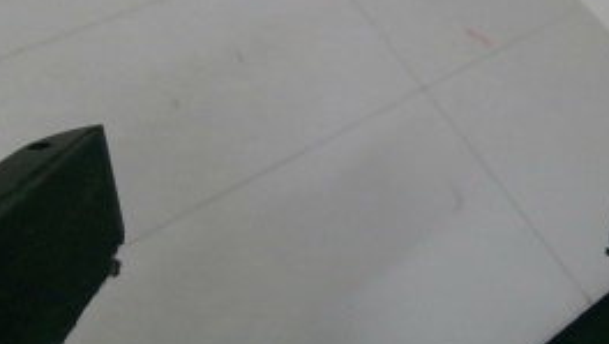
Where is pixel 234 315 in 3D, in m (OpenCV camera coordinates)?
(-0.023, 0.048, 0.166)

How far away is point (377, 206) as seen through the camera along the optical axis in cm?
18.7

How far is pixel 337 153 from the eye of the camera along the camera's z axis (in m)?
0.195

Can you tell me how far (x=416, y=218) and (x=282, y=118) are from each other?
0.212 feet

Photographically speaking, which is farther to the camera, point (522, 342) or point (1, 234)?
point (522, 342)

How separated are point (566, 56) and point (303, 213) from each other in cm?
14.6

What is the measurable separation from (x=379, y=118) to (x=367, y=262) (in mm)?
60

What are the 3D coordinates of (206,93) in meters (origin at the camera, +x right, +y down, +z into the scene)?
(-0.038, -0.031, 0.202)

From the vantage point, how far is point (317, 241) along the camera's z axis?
17.9 centimetres

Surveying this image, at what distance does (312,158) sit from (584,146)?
11.7cm

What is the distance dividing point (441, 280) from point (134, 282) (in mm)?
106

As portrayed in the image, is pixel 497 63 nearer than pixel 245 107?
No

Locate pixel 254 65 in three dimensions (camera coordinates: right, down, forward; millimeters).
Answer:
(-20, -43, 209)

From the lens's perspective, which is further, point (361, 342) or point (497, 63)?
point (497, 63)

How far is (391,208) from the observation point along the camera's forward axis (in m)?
0.187

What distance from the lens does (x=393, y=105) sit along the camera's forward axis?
0.678 feet

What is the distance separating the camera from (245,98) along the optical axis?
0.202m

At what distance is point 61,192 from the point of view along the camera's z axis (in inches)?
2.94

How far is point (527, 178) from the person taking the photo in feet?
0.648

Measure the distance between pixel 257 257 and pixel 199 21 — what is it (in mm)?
105

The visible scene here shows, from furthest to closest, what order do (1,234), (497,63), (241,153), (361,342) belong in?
(497,63), (241,153), (361,342), (1,234)

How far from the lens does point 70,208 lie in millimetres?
77

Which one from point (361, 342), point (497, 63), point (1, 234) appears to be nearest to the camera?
point (1, 234)
